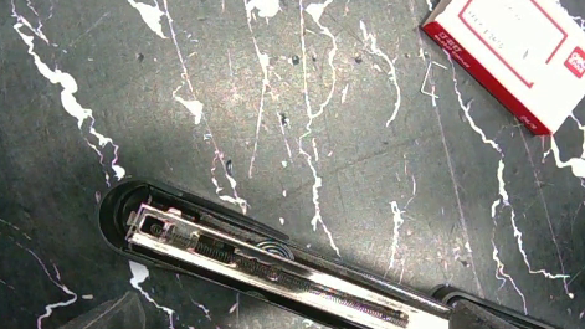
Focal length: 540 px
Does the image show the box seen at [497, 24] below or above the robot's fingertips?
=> above
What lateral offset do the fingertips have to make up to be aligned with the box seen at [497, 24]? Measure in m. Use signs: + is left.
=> -0.078
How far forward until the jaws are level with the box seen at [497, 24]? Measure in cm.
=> 11.2
